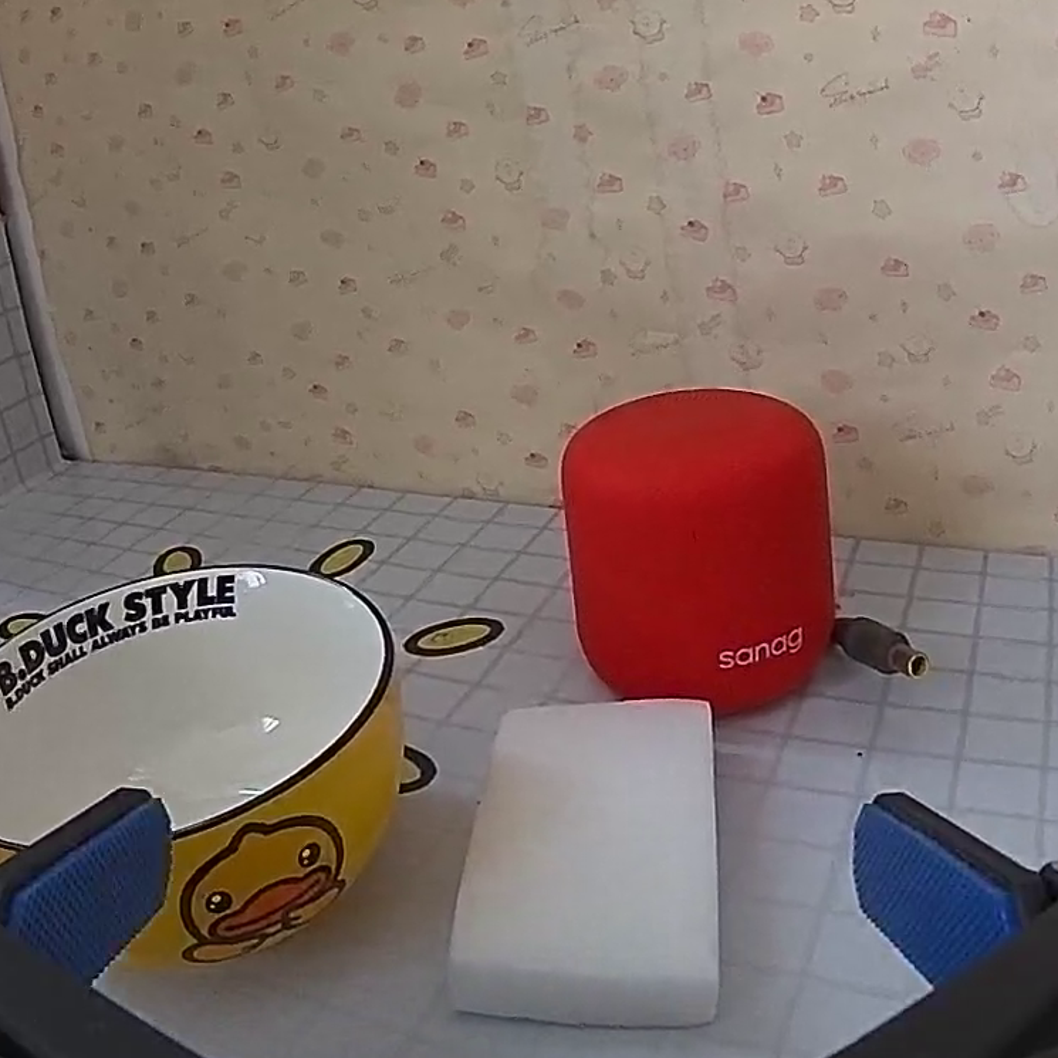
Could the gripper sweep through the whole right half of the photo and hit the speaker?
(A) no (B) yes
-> (B) yes
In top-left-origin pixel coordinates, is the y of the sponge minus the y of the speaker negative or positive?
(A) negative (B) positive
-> (B) positive
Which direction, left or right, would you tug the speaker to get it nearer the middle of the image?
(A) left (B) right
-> (A) left
